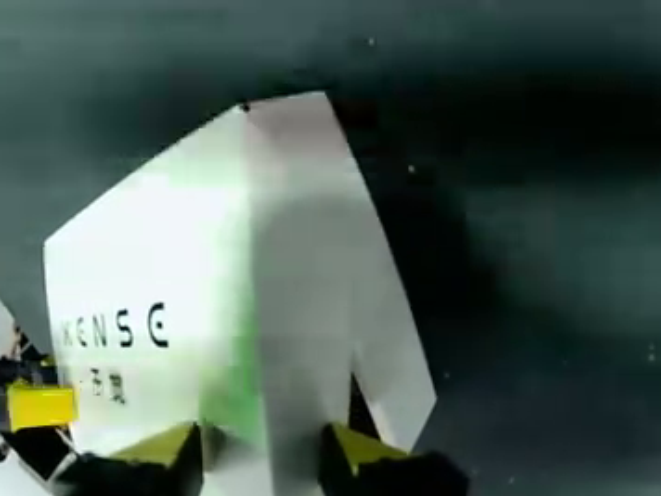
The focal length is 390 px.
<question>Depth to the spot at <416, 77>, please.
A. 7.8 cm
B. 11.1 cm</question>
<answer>B. 11.1 cm</answer>
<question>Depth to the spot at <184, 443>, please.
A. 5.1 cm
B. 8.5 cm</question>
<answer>B. 8.5 cm</answer>
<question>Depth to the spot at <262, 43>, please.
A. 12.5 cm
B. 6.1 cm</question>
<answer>A. 12.5 cm</answer>
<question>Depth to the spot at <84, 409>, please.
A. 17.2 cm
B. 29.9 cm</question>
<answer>A. 17.2 cm</answer>
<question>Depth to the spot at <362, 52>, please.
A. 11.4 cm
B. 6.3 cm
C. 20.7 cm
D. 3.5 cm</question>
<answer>A. 11.4 cm</answer>
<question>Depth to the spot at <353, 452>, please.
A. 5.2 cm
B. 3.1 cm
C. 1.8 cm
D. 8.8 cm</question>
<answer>D. 8.8 cm</answer>
